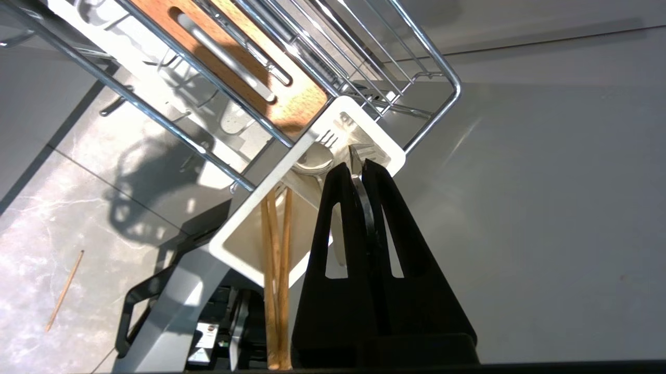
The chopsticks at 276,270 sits 24.9 cm from the camera.
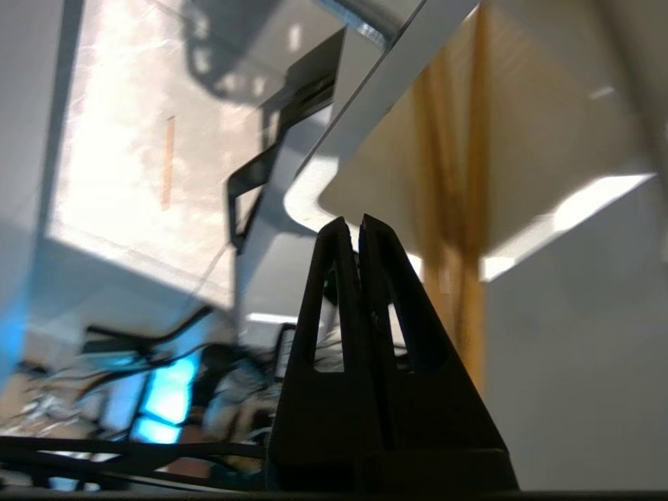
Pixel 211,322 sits 136.3 cm from the camera.
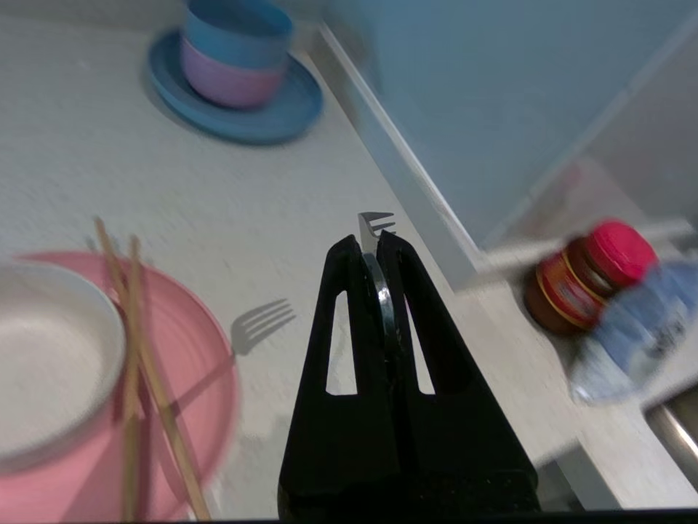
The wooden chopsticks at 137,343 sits 30.2 cm from the camera.
